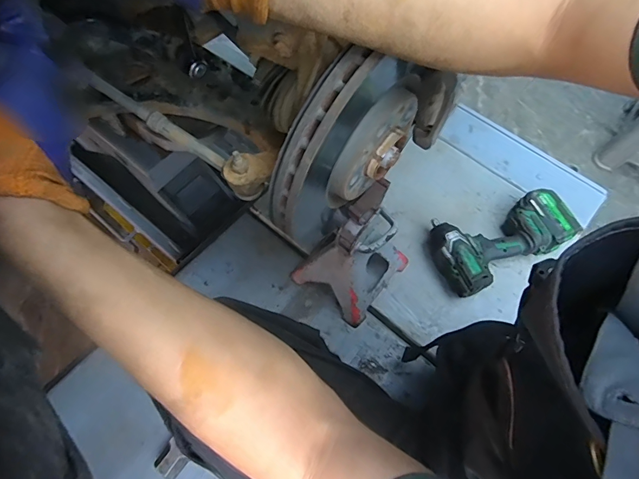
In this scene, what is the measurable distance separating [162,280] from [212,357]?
59 mm

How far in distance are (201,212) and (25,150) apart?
882 millimetres

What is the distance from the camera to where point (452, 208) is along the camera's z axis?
901mm

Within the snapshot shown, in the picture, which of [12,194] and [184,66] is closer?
[12,194]

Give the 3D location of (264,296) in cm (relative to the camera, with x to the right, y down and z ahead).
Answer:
(-11.3, 11.9, 81.9)

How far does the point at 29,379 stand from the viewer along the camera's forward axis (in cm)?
32.6

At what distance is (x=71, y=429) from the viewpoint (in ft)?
2.08

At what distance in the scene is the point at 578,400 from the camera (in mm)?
184

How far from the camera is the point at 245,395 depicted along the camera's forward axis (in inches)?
9.83

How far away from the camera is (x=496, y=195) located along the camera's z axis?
0.93 meters

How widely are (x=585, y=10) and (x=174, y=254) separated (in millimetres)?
985

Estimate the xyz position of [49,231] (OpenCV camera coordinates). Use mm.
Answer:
(-147, -4, 214)

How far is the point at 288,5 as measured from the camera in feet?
0.90

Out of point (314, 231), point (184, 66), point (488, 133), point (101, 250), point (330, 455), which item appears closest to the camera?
point (101, 250)

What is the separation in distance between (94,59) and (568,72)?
57.1 cm

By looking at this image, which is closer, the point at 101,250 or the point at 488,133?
the point at 101,250

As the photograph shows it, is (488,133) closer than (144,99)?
No

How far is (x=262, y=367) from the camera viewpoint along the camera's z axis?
10.48 inches

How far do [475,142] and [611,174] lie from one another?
4.310ft

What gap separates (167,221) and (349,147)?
2.607ft

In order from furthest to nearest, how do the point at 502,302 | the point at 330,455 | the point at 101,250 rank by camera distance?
1. the point at 502,302
2. the point at 330,455
3. the point at 101,250

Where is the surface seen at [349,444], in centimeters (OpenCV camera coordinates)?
(2.0, 13.7, 26.3)

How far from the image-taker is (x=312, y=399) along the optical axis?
0.920ft
